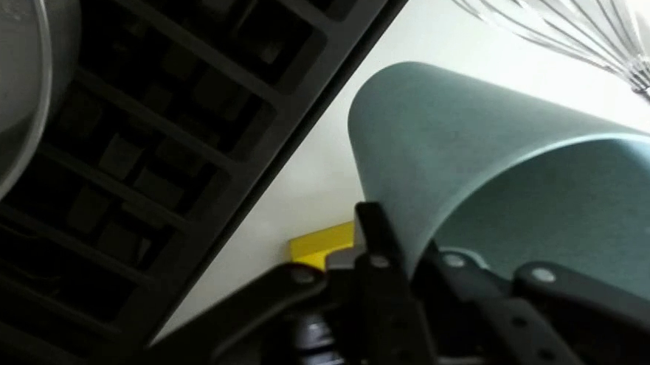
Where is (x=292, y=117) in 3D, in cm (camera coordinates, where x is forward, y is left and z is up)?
(31.8, 1.9, 3.8)

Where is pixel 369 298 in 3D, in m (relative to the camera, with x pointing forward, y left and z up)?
(0.107, -0.008, -0.023)

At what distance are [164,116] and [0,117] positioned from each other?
92 mm

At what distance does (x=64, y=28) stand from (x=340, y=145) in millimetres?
188

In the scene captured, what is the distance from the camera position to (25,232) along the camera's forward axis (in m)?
0.34

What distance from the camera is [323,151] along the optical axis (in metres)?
0.36

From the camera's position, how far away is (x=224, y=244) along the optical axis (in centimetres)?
38.3

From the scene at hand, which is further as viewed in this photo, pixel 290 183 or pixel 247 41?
pixel 290 183

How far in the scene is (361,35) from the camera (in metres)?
0.30

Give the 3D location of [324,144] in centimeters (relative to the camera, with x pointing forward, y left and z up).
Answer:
(36.1, 0.1, 2.6)

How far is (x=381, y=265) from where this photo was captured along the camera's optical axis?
0.13 metres

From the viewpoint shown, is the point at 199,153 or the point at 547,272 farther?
the point at 199,153

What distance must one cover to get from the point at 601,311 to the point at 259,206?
281 millimetres

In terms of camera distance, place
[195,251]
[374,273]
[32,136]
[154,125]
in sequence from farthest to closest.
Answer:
1. [195,251]
2. [154,125]
3. [32,136]
4. [374,273]

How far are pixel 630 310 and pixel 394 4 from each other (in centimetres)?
25.3

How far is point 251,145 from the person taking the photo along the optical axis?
1.058 feet

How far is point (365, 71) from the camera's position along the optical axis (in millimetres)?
344

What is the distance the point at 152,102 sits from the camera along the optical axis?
13.12 inches

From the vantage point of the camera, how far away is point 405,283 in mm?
116

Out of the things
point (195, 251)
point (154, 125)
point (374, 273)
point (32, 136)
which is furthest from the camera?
point (195, 251)

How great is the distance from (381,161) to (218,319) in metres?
0.08

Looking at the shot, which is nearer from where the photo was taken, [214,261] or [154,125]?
[154,125]
